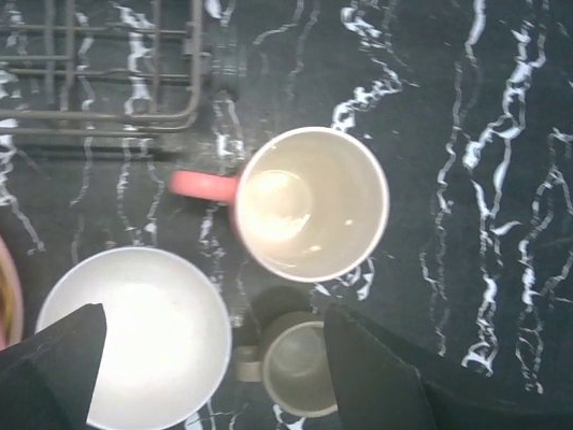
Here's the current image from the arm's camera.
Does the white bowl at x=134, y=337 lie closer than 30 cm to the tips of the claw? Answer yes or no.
Yes
